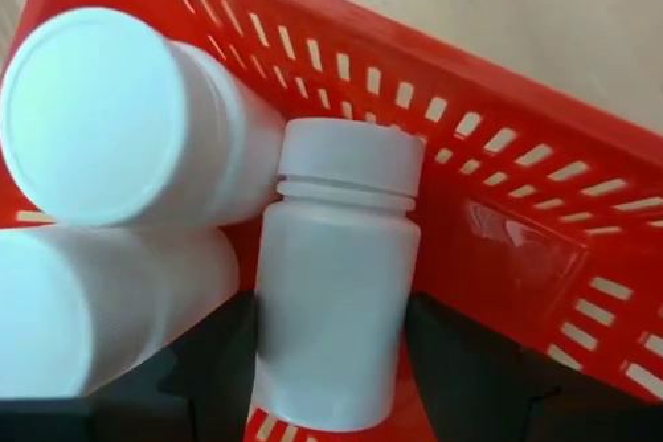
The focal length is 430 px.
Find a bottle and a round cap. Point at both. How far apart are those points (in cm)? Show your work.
Bottle: at (340, 237), depth ≈ 9.3 cm
Round cap: at (361, 154), depth ≈ 9.4 cm
Difference across the image ≈ 1.9 cm
Depth difference = 9.4 − 9.3 = 0.1 cm
Distance = √(difference across the image² + depth difference²) = √(1.9² + 0.1²) = 1.9 cm
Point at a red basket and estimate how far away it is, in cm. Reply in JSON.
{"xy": [515, 262], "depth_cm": 14.4}
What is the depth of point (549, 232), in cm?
14.0
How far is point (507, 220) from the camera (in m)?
0.143
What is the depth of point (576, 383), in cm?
6.2
